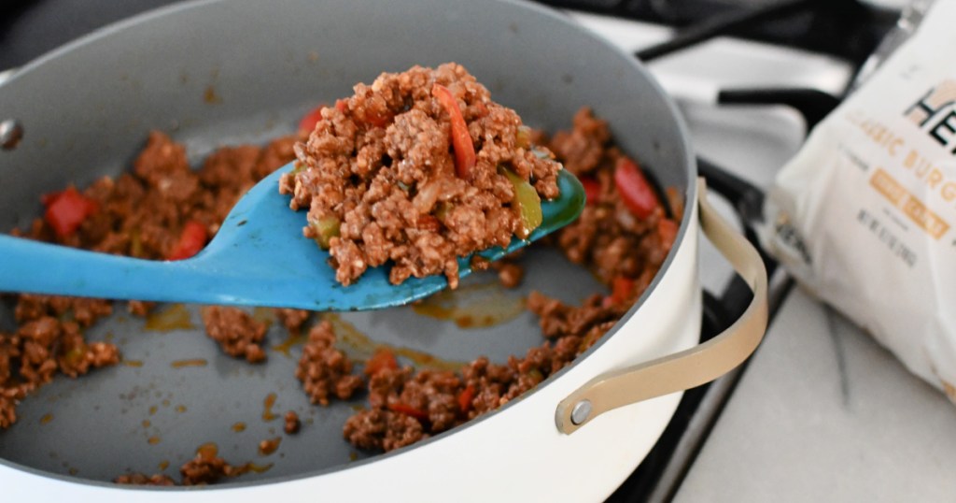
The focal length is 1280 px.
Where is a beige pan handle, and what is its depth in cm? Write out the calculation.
Location: (689, 358)
Edges: (561, 431), (762, 261)
Apparent size = sqrt((762 - 561)**2 + (431 - 261)**2) = 263 px
Physical size ~ 7.0 cm
Distance from the camera = focal length * physical size / apparent size = 1280 * 7.0 / 263 = 34.1 cm
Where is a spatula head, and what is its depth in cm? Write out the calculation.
Location: (307, 264)
Edges: (189, 261), (580, 211)
Apparent size = sqrt((580 - 189)**2 + (261 - 211)**2) = 394 px
Physical size ~ 12.0 cm
Distance from the camera = focal length * physical size / apparent size = 1280 * 12.0 / 394 = 39.0 cm
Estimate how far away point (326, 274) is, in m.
0.390
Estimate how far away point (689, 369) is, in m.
0.337
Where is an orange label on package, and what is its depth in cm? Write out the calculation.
Location: (908, 204)
Edges: (873, 173), (945, 233)
Apparent size = sqrt((945 - 873)**2 + (233 - 173)**2) = 94 px
Physical size ~ 2.9 cm
Distance from the camera = focal length * physical size / apparent size = 1280 * 2.9 / 94 = 39.5 cm
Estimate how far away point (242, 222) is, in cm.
39.5
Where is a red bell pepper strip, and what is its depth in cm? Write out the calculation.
Location: (456, 132)
Edges: (442, 85), (470, 178)
Apparent size = sqrt((470 - 442)**2 + (178 - 85)**2) = 97 px
Physical size ~ 2.9 cm
Distance from the camera = focal length * physical size / apparent size = 1280 * 2.9 / 97 = 38.3 cm
